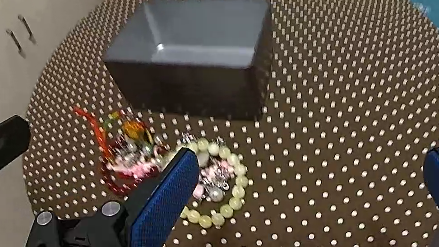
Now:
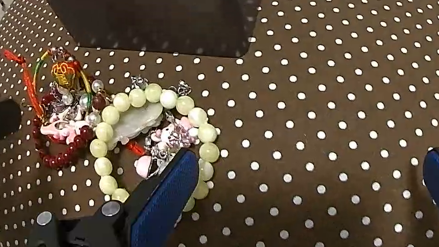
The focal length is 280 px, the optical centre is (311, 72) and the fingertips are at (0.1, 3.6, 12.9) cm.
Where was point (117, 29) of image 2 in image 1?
[164, 98]
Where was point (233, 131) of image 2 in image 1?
[256, 168]
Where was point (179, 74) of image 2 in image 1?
[216, 132]
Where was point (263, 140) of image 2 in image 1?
[275, 174]
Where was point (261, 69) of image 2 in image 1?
[272, 129]
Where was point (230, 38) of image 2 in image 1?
[251, 109]
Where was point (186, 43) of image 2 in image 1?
[220, 111]
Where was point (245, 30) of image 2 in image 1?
[261, 104]
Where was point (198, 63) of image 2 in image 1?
[229, 125]
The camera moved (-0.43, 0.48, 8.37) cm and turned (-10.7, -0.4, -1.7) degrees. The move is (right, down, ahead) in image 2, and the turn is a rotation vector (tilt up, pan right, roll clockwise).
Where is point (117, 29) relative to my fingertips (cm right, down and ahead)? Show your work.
Same point in image 1: (164, 98)
Lens distortion: too large to triangulate
Estimated depth ≈ 14.2 cm
Right of the camera ≈ -12.0 cm
Down from the camera ≈ -2.7 cm
Offset = (right, down, depth) − fingertips = (-12.0, -2.7, 14.2) − (0.1, 3.6, 12.9) = (-12.1, -6.3, 1.3) cm
Would the fingertips close on that exact spot? no
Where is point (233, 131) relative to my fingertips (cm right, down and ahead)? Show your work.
Same point in image 1: (256, 168)
Lens distortion: small
Corrected for the turn = (256, 168) rotated by (10.7, 0.4, 1.7) degrees = (258, 111)
Disparity in x = 258 − 233 = 25 px
Pixels from centre = 258 − 311 = -53 px
Depth = (focal length × move right − pixels from centre × move ahead) / disparity = (280 × (-0.43) − (-53) × 8.37) / 25 = (-120.4 − (-443.61)) / 25 = 323.21 / 25 = 12.9 cm
Right of the camera = (x − centre x) × depth / focal length = (233 − 311) × 12.9 / 280 = -3.6 cm
Down from the camera = (y − centre y) × depth / focal length = (131 − 72) × 12.9 / 280 = 2.7 cm
Offset = (right, down, depth) − fingertips = (-3.6, 2.7, 12.9) − (0.1, 3.6, 12.9) = (-3.7, -0.9, 0.0) cm
Would the fingertips close on that exact spot? maybe
